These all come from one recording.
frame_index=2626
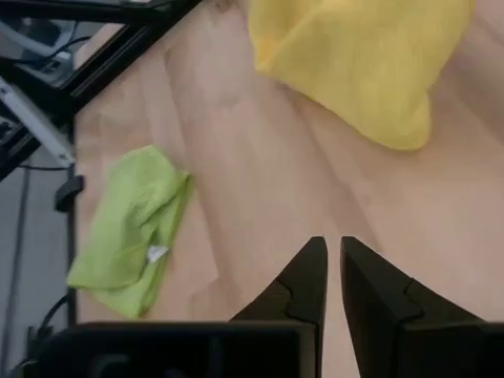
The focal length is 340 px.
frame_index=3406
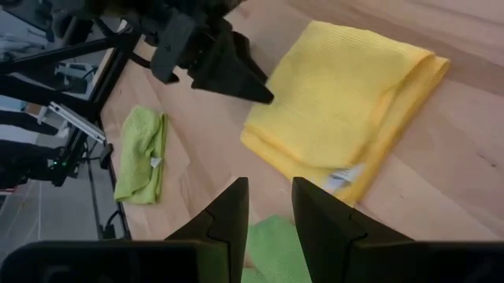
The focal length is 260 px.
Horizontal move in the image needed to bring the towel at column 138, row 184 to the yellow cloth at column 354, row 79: right.
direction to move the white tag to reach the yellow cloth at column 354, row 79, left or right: right
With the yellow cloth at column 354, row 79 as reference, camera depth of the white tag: farther.
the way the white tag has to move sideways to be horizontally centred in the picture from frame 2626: right.
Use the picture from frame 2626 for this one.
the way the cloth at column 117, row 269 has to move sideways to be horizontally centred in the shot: right.
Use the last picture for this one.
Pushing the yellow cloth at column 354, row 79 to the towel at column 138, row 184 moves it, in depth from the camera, farther
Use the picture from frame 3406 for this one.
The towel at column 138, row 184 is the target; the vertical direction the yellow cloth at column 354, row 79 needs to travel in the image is down.
